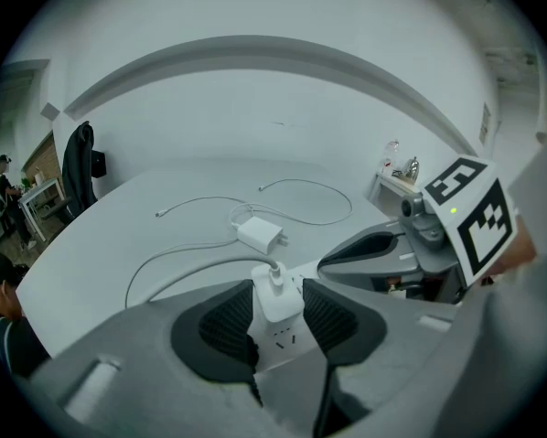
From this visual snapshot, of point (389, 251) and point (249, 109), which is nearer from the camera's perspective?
point (389, 251)

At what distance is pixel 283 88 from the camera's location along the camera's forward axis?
0.68 meters

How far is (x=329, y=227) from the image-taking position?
0.30m

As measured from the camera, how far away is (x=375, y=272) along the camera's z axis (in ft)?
0.32

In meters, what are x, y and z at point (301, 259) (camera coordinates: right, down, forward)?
(0.046, 0.068, 0.224)

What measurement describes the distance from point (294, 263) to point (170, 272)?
0.20 metres

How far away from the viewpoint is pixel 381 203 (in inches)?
42.23

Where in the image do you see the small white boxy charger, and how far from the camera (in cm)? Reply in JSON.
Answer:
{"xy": [278, 305], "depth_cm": 9.9}

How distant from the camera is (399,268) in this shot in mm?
86

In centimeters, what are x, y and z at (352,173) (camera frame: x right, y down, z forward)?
(63.4, -36.8, 97.9)

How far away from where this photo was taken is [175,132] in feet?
2.57

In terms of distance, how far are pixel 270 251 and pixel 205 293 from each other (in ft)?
0.54

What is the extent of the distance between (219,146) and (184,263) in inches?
36.13

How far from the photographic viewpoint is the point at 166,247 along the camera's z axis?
8.53 inches

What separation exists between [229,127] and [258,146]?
24.0 cm

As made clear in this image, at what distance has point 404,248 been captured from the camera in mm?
98

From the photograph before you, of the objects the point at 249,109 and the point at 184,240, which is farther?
the point at 249,109

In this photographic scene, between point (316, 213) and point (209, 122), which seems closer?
point (316, 213)
